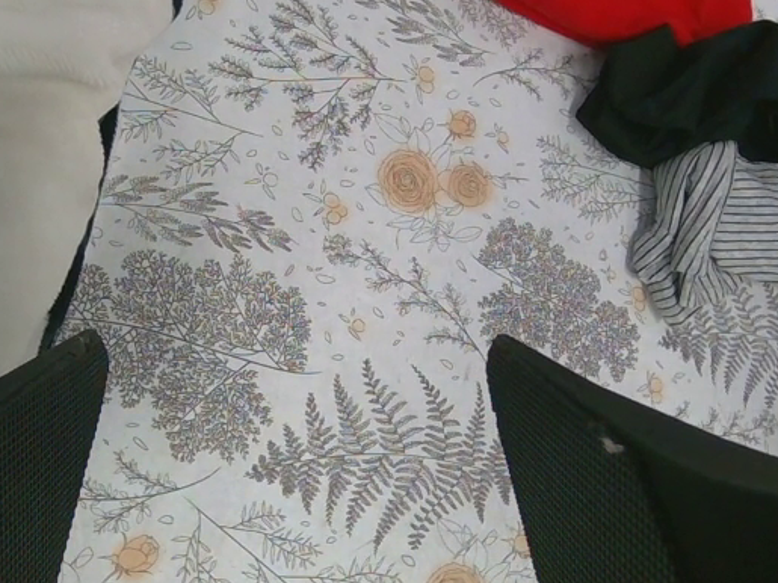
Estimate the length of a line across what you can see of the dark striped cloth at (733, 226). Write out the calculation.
True span ≈ 9.5 cm
Edge pixels: (714, 144), (745, 278)
Span in the image = sqrt((745 - 714)^2 + (278 - 144)^2) = 138 px
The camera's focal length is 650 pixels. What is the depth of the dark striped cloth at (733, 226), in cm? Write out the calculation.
Distance = focal length * true span / span in the image = 650 * 9.5 / 138 = 44.7 cm
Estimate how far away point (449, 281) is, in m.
0.384
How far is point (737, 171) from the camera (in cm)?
43.0
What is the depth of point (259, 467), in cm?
33.2
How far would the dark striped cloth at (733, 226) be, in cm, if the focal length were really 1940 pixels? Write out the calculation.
Distance = focal length * true span / span in the image = 1940 * 9.5 / 138 = 133.6 cm
